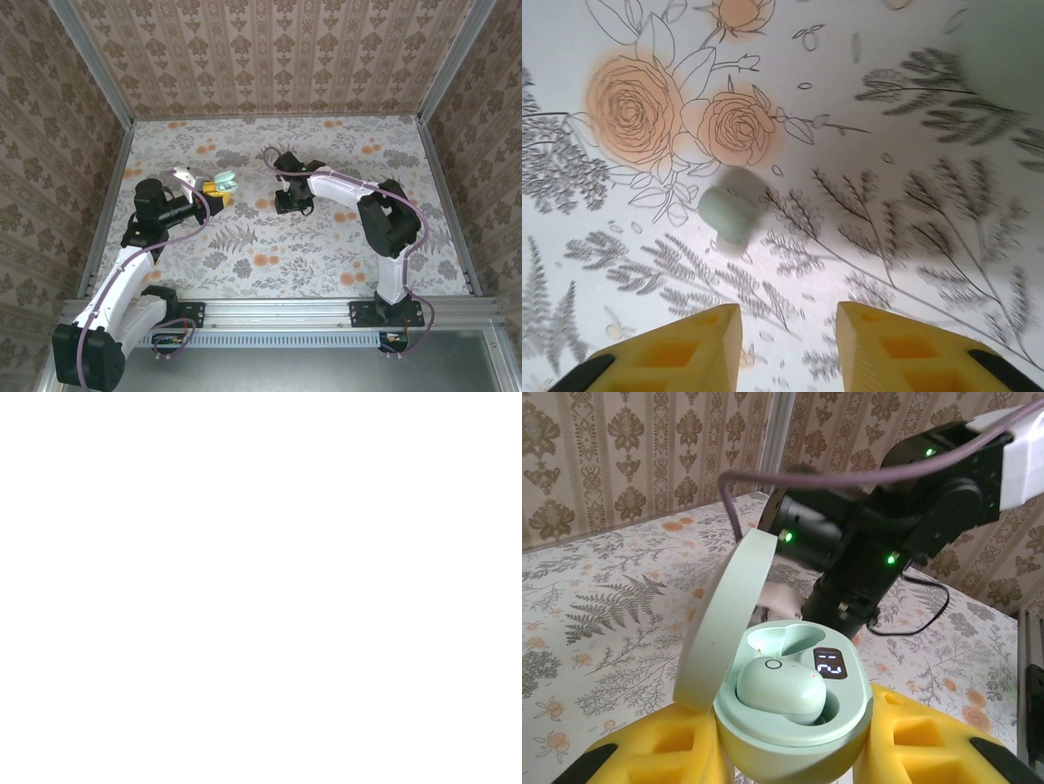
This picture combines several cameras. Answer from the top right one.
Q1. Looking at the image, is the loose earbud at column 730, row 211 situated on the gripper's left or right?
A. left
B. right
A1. A. left

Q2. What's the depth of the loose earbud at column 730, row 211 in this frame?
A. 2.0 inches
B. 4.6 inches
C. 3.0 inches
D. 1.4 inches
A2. B. 4.6 inches

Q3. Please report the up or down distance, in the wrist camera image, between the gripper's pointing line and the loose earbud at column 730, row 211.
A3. 0.7 inches up

